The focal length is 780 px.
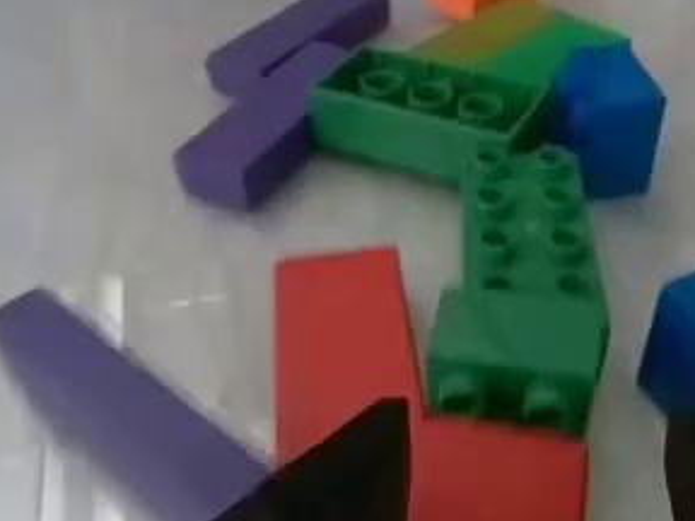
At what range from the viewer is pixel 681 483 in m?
0.091

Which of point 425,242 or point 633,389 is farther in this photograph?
point 425,242

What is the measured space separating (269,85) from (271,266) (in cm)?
6.8

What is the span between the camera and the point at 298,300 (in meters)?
0.184

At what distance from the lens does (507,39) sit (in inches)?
10.59

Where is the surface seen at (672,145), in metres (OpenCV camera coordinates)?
(0.105, -0.037, 0.243)

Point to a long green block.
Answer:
[517, 300]

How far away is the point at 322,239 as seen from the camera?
223 millimetres

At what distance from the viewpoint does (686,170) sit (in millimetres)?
233

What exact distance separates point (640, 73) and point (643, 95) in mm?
11

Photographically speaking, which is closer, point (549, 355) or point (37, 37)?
point (549, 355)

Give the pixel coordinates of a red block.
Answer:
(416, 471)

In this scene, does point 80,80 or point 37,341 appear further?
point 80,80

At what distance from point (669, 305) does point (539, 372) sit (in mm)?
35

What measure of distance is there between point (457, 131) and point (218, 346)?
0.086 metres

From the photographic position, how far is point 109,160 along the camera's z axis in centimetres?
26.1

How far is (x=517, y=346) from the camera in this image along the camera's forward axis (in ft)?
0.477

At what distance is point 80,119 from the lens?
0.924 ft

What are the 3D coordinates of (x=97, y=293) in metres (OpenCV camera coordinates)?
(-0.065, 0.009, 0.214)

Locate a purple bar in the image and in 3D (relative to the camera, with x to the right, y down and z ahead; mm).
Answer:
(114,401), at (-45, 28, 158)
